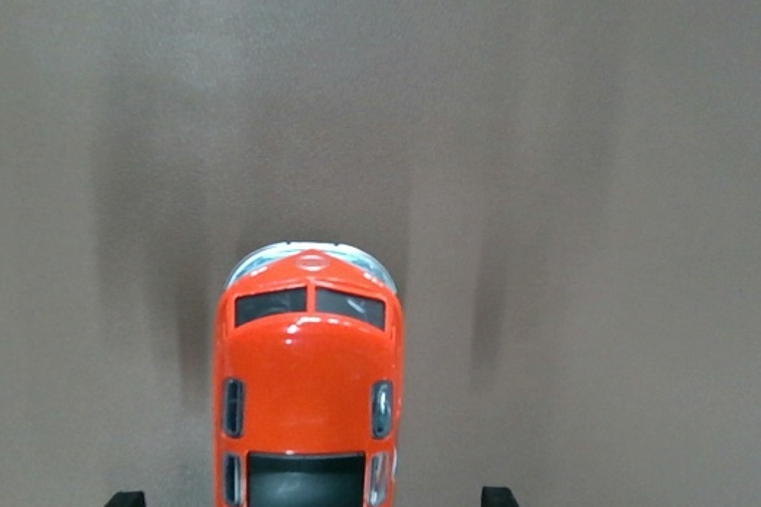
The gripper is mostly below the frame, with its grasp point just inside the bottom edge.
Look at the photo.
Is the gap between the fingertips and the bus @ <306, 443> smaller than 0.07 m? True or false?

True

